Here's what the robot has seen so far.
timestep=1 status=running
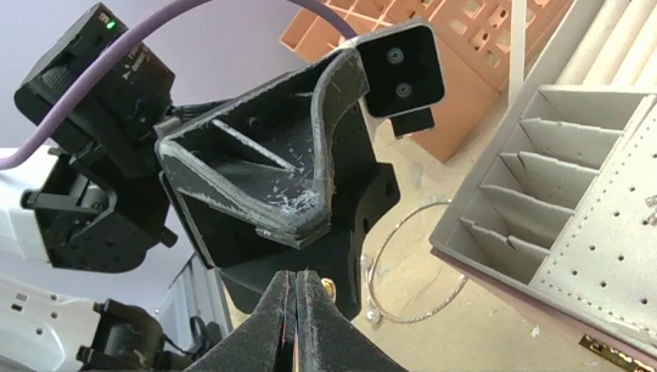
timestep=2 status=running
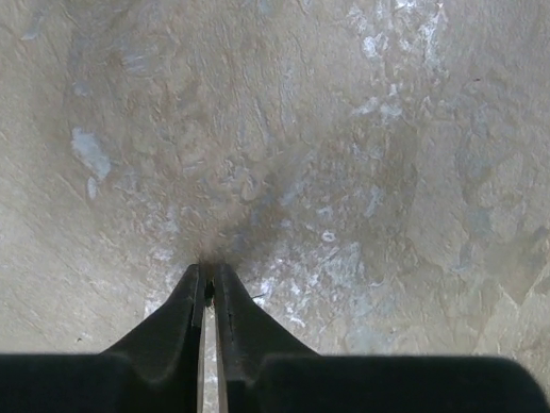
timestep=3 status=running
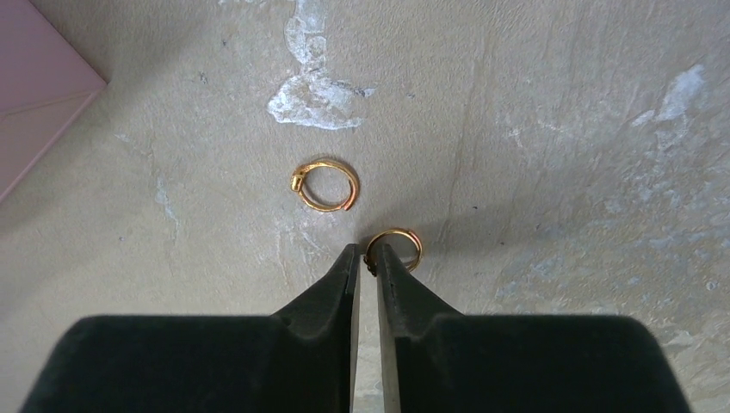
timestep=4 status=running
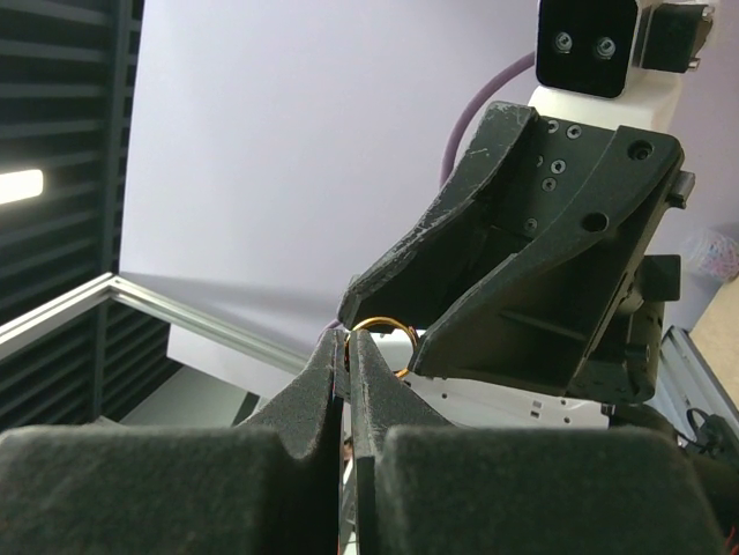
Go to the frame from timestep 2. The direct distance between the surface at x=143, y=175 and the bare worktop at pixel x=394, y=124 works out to 75 millimetres.
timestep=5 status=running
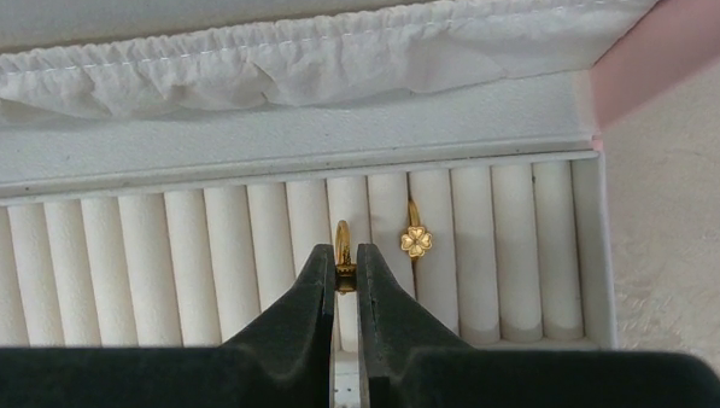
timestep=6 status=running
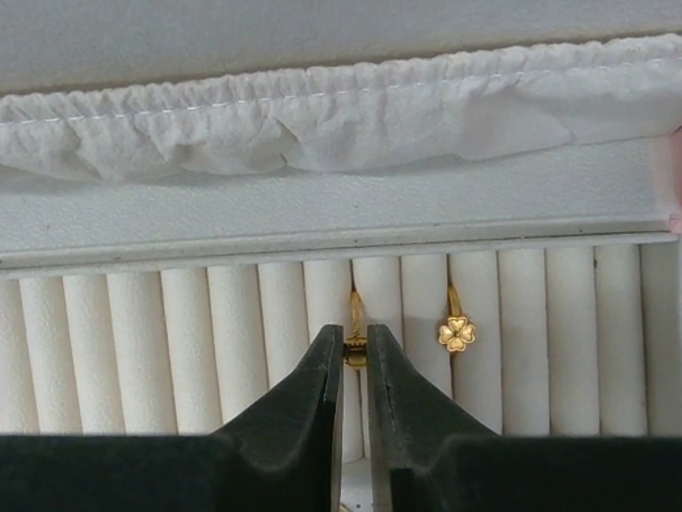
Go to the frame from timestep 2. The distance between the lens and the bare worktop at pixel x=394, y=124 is 140 millimetres.
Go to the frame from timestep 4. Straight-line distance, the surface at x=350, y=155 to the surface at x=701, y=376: 549 millimetres.
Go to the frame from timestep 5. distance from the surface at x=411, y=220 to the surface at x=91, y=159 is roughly 102 millimetres
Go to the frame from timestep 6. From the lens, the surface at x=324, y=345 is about 123 millimetres away.
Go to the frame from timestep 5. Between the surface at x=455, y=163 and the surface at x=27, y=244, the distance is 144 millimetres.
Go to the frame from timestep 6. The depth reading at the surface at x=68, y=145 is 110 millimetres.
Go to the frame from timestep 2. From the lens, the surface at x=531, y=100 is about 142 millimetres away.
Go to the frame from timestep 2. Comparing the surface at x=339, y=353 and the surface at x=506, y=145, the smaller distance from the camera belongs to the surface at x=506, y=145.
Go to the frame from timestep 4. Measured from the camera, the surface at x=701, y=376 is 621 millimetres away.
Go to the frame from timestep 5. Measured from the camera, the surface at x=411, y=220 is 169 millimetres away.
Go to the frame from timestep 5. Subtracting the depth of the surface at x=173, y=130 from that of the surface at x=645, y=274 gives 81 millimetres.
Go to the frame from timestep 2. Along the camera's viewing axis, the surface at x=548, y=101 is 142 millimetres out.
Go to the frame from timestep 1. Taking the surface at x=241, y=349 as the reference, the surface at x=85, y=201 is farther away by 224 millimetres.
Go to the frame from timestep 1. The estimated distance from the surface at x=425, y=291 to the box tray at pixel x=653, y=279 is 208 millimetres.
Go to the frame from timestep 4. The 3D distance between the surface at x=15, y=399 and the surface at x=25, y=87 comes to 1623 millimetres.
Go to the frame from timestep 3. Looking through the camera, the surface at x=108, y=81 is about 134 millimetres away.
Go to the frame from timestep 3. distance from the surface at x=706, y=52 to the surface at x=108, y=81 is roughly 192 millimetres
